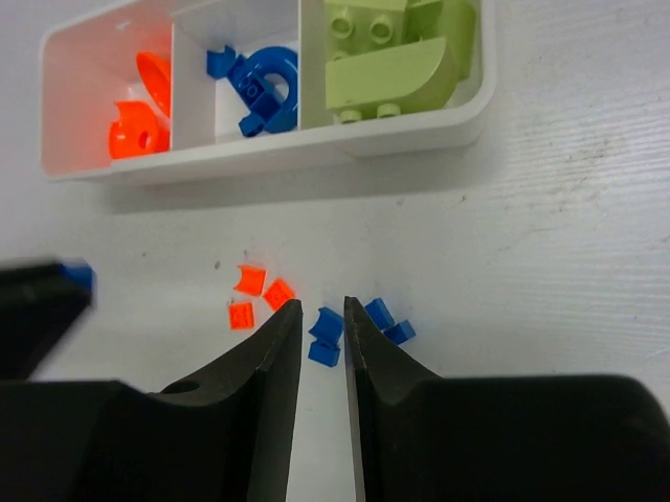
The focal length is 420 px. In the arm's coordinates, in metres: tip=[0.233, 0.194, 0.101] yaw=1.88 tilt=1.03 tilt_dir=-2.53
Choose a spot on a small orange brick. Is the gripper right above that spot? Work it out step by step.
Small orange brick: at (277, 293)
Spot straight below the gripper: (395, 300)
Error right in the picture ≈ -0.072 m
Error up in the picture ≈ 0.004 m
Picture right, in the arm's axes = (cos(yaw), sin(yaw)) = (cos(1.88), sin(1.88)) = (-0.304, 0.953)
Picture up, in the arm's axes = (-sin(yaw), cos(yaw)) = (-0.953, -0.304)
Move = error right × picture right + error up × picture up = -0.072 × (-0.304, 0.953) + 0.004 × (-0.953, -0.304) = (0.018, -0.070) m
Target = tip + move = (0.233, 0.194) + (0.018, -0.070) = (0.251, 0.124) m
Length of the move = √(0.018² + (-0.070)²) = 0.072 m
Lined up (within 0.02 m)? 0.072 ≥ 0.02, so no
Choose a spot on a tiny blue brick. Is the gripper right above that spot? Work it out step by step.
Tiny blue brick: at (382, 313)
Spot straight below the gripper: (395, 300)
Error right in the picture ≈ -0.005 m
Error up in the picture ≈ -0.007 m
Picture right, in the arm's axes = (cos(yaw), sin(yaw)) = (cos(1.88), sin(1.88)) = (-0.304, 0.953)
Picture up, in the arm's axes = (-sin(yaw), cos(yaw)) = (-0.953, -0.304)
Move = error right × picture right + error up × picture up = -0.005 × (-0.304, 0.953) + (-0.007) × (-0.953, -0.304) = (0.008, -0.003) m
Target = tip + move = (0.233, 0.194) + (0.008, -0.003) = (0.241, 0.191) m
Length of the move = √(0.008² + (-0.003)²) = 0.009 m
Lined up (within 0.02 m)? 0.009 < 0.02, so yes
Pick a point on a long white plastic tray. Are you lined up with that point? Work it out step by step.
Long white plastic tray: at (89, 72)
Spot straight below the gripper: (395, 300)
Error right in the picture ≈ -0.203 m
Error up in the picture ≈ 0.159 m
Picture right, in the arm's axes = (cos(yaw), sin(yaw)) = (cos(1.88), sin(1.88)) = (-0.304, 0.953)
Picture up, in the arm's axes = (-sin(yaw), cos(yaw)) = (-0.953, -0.304)
Move = error right × picture right + error up × picture up = -0.203 × (-0.304, 0.953) + 0.159 × (-0.953, -0.304) = (-0.090, -0.242) m
Target = tip + move = (0.233, 0.194) + (-0.090, -0.242) = (0.143, -0.048) m
Length of the move = √((-0.090)² + (-0.242)²) = 0.258 m
Lined up (within 0.02 m)? 0.258 ≥ 0.02, so no
